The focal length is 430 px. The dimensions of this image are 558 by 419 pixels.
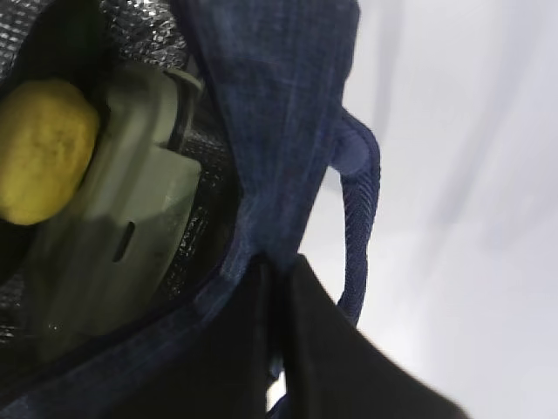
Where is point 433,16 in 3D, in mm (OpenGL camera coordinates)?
(106, 124, -300)

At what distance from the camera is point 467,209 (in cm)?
30.8

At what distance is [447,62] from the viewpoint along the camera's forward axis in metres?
0.30

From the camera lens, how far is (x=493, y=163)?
0.30 m

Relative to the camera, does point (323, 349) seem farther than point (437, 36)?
No

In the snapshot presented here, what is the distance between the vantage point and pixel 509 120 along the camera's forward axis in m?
0.30

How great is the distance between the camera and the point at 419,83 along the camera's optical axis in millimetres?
304

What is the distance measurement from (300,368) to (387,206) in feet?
0.83

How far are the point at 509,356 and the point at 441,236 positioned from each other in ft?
0.33

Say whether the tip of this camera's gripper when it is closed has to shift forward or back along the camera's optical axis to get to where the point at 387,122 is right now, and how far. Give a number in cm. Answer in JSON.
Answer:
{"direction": "forward", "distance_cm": 18.6}

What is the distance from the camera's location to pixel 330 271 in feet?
1.04

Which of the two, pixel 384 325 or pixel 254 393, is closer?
pixel 254 393

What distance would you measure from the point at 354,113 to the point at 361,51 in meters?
0.04

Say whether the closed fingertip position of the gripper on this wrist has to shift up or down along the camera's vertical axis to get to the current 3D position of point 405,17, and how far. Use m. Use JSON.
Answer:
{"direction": "up", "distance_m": 0.149}

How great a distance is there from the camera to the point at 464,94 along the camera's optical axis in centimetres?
30.2

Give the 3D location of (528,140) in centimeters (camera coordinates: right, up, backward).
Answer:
(17.3, 3.7, -30.2)

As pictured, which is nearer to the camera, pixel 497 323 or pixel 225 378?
pixel 225 378

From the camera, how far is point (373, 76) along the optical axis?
1.002 ft

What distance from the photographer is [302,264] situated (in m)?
0.11

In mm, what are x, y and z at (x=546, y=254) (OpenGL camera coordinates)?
(189, -43, -307)

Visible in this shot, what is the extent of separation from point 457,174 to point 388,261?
79mm

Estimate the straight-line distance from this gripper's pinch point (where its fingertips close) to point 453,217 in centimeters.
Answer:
22.6

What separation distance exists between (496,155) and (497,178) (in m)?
0.02

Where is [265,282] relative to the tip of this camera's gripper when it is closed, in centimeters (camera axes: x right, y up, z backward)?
(-0.2, 0.5, 2.2)

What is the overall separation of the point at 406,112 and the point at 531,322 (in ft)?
0.58
